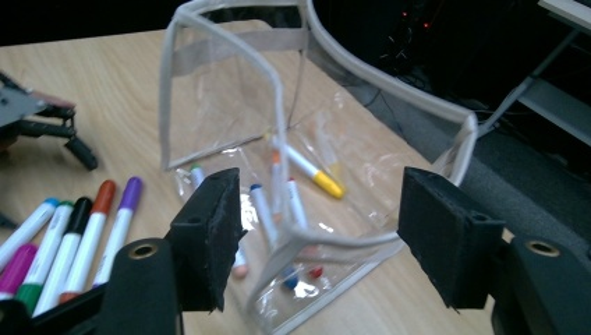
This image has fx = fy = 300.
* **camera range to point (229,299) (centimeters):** 30.5
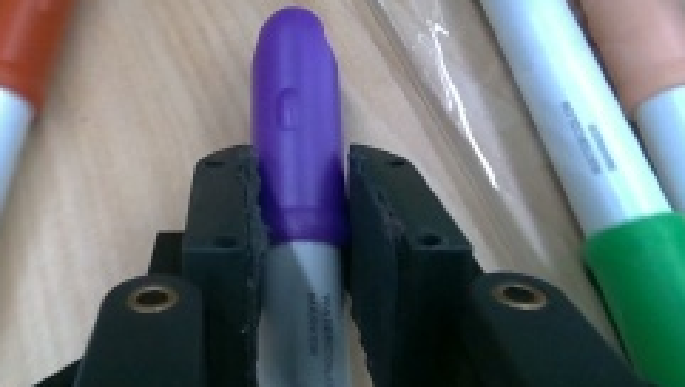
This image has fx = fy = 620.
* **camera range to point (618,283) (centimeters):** 11.5
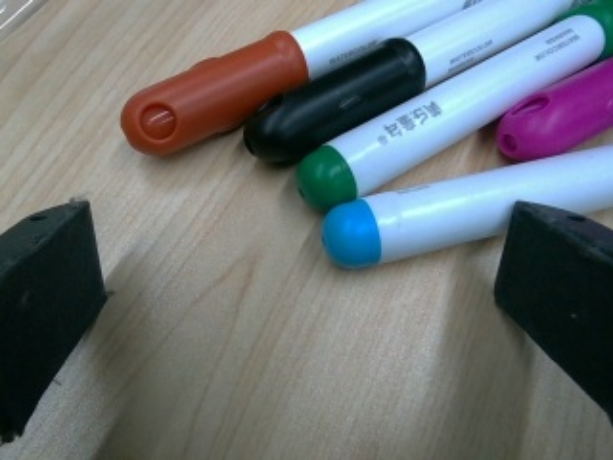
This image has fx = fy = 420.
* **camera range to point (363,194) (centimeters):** 9.6
